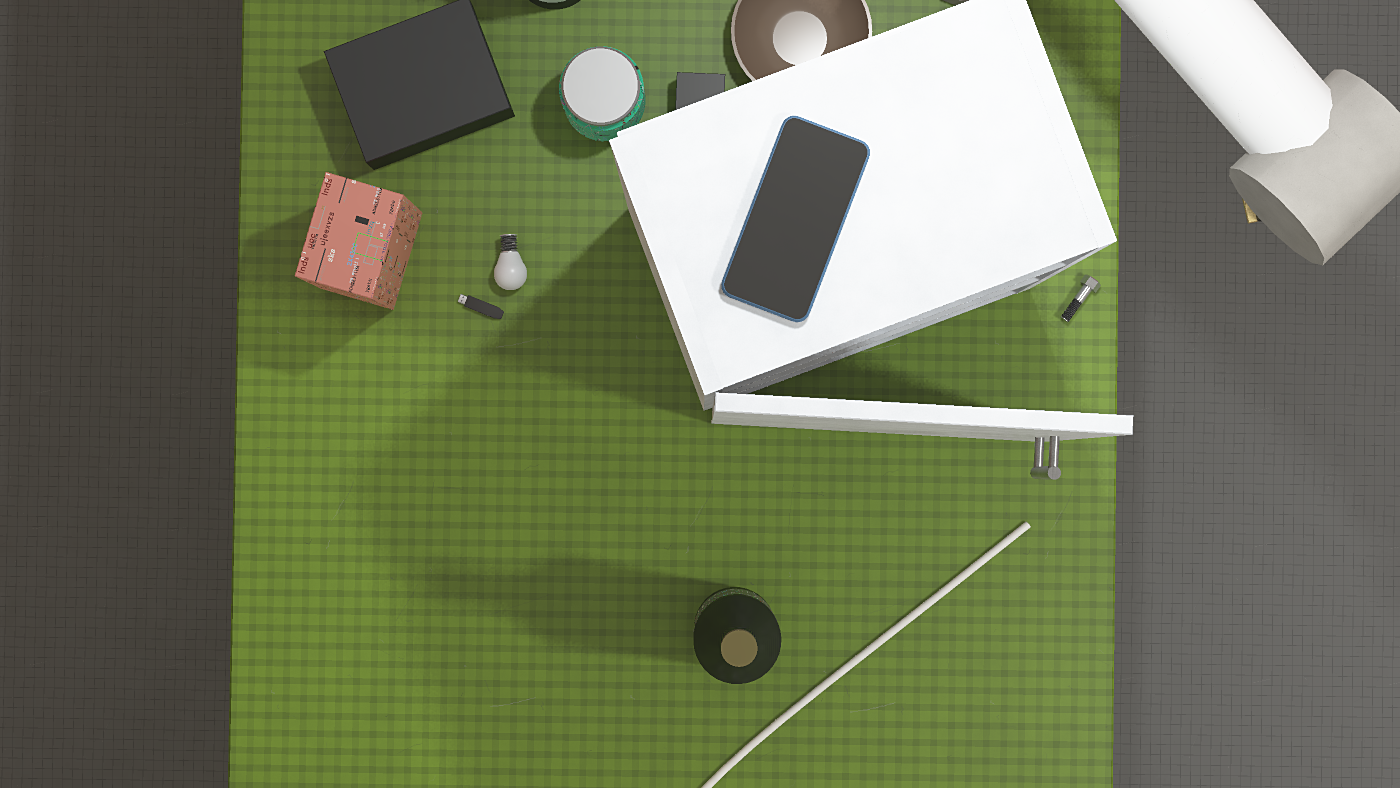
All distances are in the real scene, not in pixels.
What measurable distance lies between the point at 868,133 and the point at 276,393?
2.542 ft

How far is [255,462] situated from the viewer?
102.90 inches

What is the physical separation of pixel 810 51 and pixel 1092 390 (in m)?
0.410

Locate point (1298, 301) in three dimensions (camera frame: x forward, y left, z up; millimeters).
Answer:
(3308, -704, 109)

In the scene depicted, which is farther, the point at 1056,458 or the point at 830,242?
the point at 1056,458

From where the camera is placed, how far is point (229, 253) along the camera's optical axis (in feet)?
10.860

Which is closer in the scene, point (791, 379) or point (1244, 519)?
point (791, 379)

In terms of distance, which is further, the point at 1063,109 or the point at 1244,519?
the point at 1244,519

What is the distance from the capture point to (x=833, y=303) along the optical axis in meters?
2.068

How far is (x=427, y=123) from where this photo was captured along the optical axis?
2557mm

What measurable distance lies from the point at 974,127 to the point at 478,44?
644 millimetres

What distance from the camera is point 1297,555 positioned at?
3300mm

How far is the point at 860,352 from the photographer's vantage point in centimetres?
261.6

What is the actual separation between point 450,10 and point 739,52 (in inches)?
10.51

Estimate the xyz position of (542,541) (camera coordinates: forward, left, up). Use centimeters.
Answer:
(261.2, 14.6, -13.7)

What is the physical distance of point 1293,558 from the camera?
3.300 metres

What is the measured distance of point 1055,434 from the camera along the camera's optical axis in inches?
87.42

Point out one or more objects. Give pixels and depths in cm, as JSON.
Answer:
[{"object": "box", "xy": [419, 83], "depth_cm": 255.8}, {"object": "bottle", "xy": [736, 635], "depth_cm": 230.9}]
